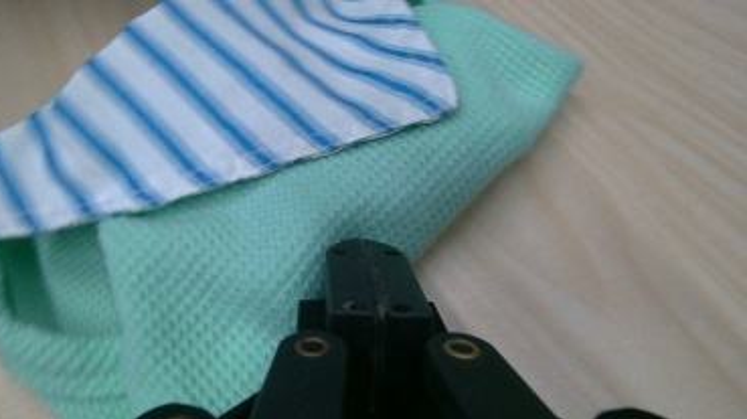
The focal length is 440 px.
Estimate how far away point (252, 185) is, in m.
0.119
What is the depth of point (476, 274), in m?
0.124
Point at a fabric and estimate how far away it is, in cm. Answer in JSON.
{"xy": [136, 304], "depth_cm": 9.4}
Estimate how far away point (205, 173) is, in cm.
11.7
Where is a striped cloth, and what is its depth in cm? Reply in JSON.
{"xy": [233, 86], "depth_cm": 14.1}
